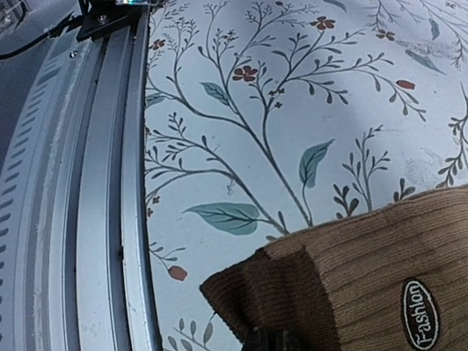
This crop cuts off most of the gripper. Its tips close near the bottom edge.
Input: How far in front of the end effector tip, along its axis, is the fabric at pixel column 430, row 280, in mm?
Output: 6 millimeters.
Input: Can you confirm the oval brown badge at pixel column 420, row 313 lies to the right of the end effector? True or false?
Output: True.
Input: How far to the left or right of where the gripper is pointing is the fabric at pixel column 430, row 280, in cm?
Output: Right by 5.5 centimeters.
